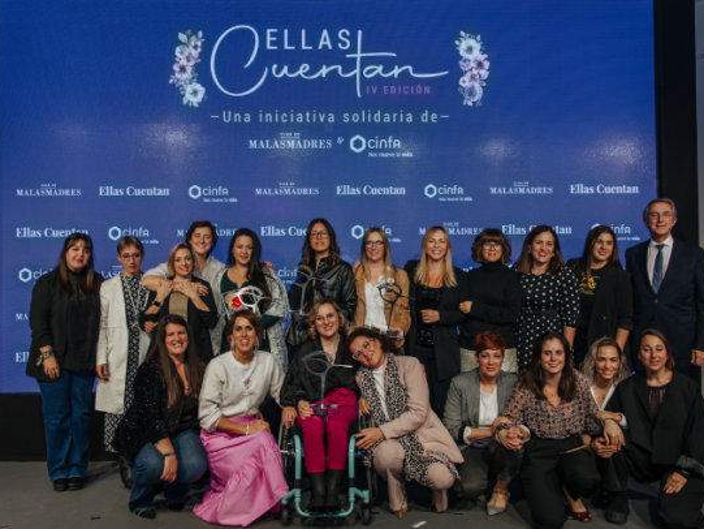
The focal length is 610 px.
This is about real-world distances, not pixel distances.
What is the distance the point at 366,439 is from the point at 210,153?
8.42 ft

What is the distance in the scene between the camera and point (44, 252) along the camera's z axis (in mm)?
4674

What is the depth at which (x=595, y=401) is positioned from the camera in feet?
11.1

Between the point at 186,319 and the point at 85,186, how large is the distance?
166cm

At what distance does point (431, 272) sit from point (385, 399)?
865 mm

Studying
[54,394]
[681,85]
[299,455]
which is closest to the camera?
[299,455]

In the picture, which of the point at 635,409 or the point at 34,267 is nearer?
the point at 635,409

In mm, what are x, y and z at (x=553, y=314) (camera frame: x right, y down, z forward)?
(1230, 306, 3749)

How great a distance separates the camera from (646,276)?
3.96 m

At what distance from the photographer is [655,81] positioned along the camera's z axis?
15.4ft

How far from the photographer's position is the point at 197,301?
384 cm

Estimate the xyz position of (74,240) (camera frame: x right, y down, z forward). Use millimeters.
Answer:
(-1711, -149, 3799)

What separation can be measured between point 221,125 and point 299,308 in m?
1.71

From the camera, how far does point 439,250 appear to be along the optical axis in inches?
151

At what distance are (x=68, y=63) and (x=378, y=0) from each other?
2428mm

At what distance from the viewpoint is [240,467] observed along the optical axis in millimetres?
3309

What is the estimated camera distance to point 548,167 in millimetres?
4713

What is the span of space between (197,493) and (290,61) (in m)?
3.16

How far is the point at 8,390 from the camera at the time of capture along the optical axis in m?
4.68

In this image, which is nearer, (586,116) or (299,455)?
(299,455)

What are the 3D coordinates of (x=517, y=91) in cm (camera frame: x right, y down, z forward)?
(127, -133, 474)

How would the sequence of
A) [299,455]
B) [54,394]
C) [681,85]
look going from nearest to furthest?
[299,455], [54,394], [681,85]
